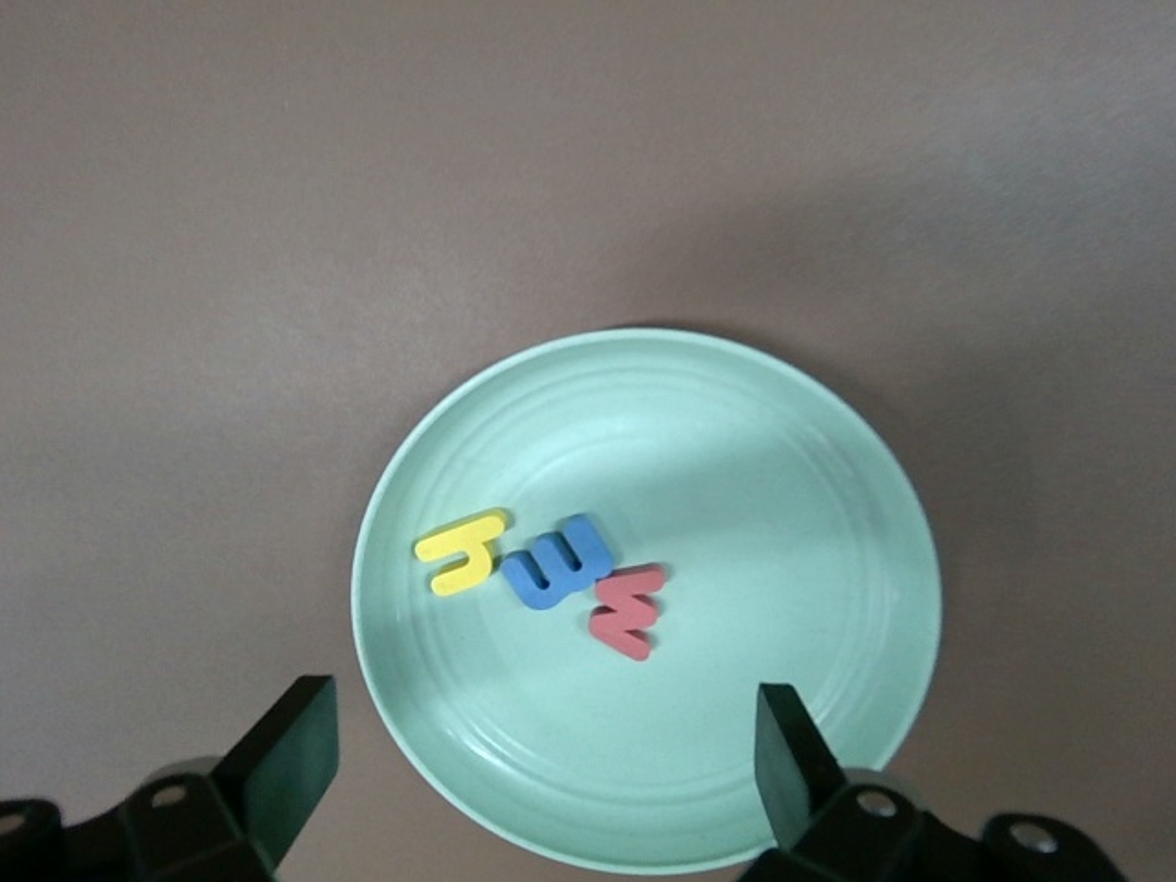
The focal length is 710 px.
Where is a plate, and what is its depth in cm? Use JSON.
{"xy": [772, 497], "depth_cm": 25.1}
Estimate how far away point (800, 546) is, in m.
0.25
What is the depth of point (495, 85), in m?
0.23
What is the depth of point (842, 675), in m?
0.26
